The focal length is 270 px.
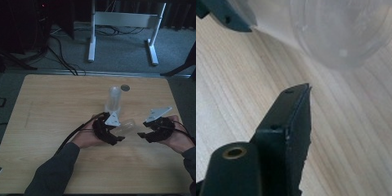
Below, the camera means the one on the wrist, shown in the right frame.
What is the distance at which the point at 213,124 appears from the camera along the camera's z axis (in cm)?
20.9

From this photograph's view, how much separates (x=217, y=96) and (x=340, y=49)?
0.458 feet

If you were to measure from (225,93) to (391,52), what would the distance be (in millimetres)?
136

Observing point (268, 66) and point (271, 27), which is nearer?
point (271, 27)

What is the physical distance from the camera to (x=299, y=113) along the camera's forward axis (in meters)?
0.087

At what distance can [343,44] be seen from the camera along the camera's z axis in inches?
3.77

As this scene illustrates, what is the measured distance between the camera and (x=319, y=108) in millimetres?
207

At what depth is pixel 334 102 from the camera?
20.7cm

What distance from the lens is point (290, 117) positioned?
80 mm

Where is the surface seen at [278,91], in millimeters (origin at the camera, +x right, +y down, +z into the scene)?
(-11, -5, 213)

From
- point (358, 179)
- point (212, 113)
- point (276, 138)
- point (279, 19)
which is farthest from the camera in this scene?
point (212, 113)

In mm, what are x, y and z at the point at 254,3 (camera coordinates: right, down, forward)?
(-15, -39, 114)

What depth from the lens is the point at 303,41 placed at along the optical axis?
0.298 feet

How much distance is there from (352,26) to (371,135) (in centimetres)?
12.3

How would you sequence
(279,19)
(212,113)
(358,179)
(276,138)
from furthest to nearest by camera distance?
(212,113) → (358,179) → (279,19) → (276,138)

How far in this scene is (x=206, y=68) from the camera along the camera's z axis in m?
0.221

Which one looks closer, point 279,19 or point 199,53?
point 279,19

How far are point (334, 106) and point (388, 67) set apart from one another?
2.23 inches

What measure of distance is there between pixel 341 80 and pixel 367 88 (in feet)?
0.072

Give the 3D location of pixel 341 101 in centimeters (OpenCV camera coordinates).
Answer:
(3.7, 0.2, 20.7)

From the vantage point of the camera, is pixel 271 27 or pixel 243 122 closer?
pixel 271 27

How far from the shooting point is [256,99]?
0.695 feet

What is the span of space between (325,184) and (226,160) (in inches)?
5.40
